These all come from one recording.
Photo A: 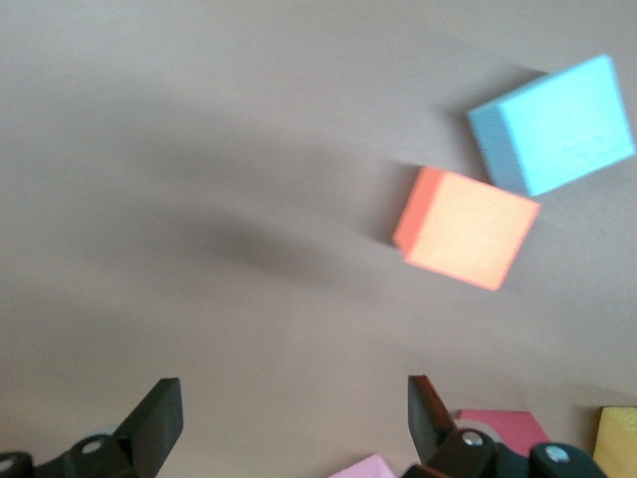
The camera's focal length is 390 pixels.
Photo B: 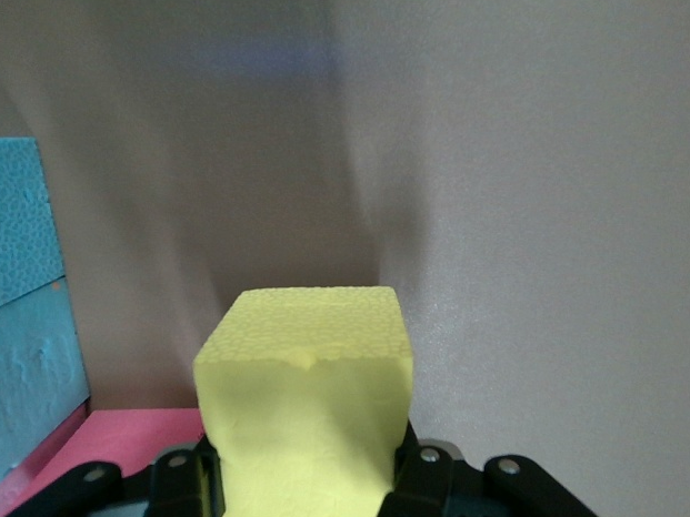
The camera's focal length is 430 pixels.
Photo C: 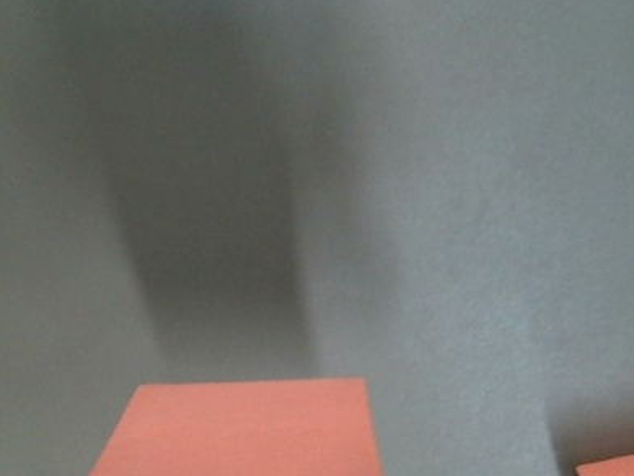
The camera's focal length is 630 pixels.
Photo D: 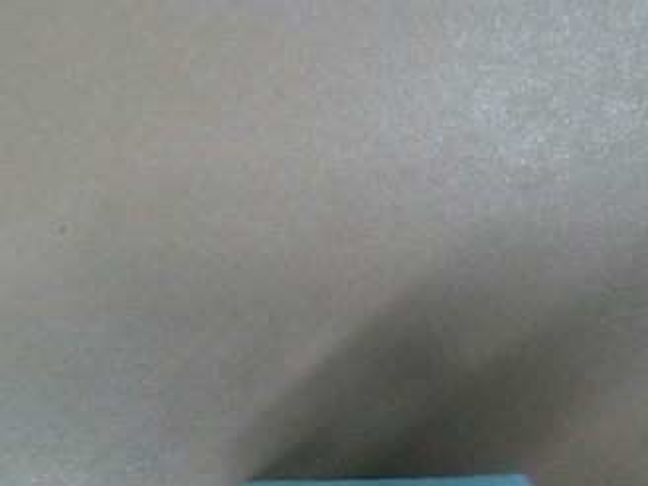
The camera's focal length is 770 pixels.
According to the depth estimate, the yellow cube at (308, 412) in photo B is 11.2 centimeters from the camera.
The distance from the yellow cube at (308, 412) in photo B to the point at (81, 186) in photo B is 13.8 centimeters.
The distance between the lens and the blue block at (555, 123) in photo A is 21.9 centimeters.
